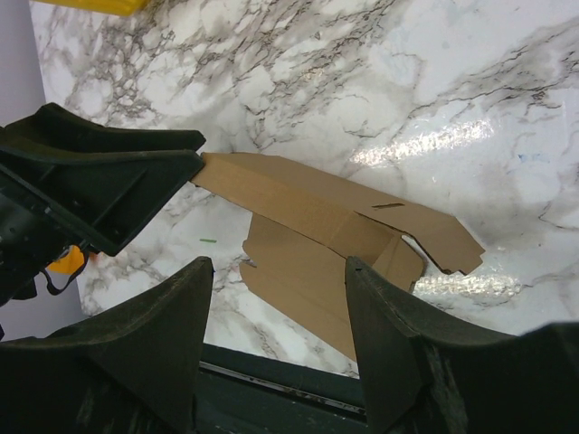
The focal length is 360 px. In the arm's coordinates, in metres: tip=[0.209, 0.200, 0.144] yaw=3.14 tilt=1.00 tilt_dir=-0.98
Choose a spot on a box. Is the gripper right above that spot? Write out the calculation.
Box: pixel (317, 219)
Spot straight below the gripper: (327, 252)
Offset right in the picture ≈ -0.009 m
Offset up in the picture ≈ 0.015 m
Picture right, in the arm's axes = (cos(yaw), sin(yaw)) = (cos(3.14), sin(3.14)) = (-1.000, 0.002)
Picture up, in the arm's axes = (-sin(yaw), cos(yaw)) = (-0.002, -1.000)
Move = offset right · picture right + offset up · picture up = -0.009 · (-1.000, 0.002) + 0.015 · (-0.002, -1.000) = (0.009, -0.015) m
Goal = tip + move = (0.209, 0.200) + (0.009, -0.015) = (0.218, 0.185) m
Distance to move = √(0.009² + (-0.015)²) = 0.017 m
Lined up (within 0.02 m)? 0.017 < 0.02, so yes
